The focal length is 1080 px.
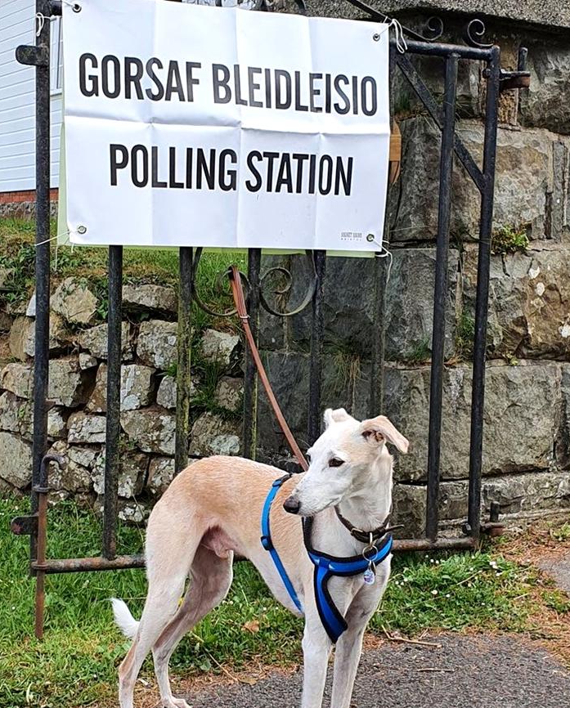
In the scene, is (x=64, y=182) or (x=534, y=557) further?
(x=534, y=557)

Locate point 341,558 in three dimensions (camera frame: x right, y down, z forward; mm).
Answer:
(167, 605, 3158)

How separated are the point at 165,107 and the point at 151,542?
1712 mm

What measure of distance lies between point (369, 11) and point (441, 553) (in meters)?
2.48

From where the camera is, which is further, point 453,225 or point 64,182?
point 453,225

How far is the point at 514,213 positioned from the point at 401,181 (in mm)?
598

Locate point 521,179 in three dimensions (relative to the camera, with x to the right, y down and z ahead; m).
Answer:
(1.13, -0.84, 5.19)

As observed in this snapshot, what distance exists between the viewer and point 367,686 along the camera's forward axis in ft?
13.2

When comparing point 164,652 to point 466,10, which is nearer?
point 164,652

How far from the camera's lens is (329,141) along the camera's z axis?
4.59m

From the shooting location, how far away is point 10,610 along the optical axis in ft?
15.5

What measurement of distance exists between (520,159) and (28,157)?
42.9 ft

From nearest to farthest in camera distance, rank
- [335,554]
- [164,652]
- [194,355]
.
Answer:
[335,554]
[164,652]
[194,355]

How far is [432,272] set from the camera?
4.97m

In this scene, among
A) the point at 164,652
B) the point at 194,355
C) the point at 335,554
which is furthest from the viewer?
the point at 194,355

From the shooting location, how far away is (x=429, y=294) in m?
4.97

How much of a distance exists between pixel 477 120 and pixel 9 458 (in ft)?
12.2

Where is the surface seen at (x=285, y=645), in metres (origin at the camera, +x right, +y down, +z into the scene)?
(0.00, 1.19, 4.34)

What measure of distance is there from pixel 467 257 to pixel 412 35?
1.03 metres

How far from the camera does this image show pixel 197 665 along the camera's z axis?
4202mm

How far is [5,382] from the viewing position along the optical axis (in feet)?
23.5

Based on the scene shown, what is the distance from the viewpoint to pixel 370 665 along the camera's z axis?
13.8 ft

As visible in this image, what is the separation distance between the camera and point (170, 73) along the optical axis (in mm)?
4252
